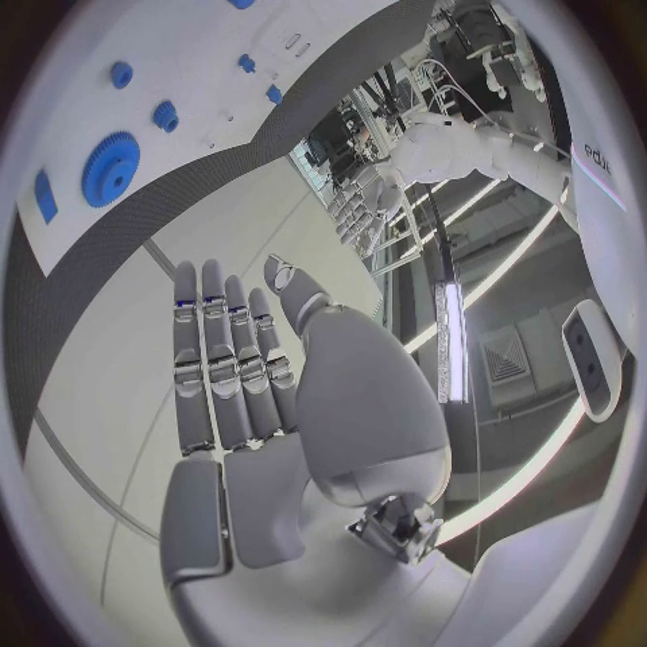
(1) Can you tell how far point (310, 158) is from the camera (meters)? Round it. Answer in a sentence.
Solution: That's 1.68m.
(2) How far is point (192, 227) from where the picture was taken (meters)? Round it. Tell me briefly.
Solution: 0.81m or so.
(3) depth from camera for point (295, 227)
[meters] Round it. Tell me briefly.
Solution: About 1.30m from the camera.
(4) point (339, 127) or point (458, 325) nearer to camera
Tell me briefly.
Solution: Going with point (458, 325).
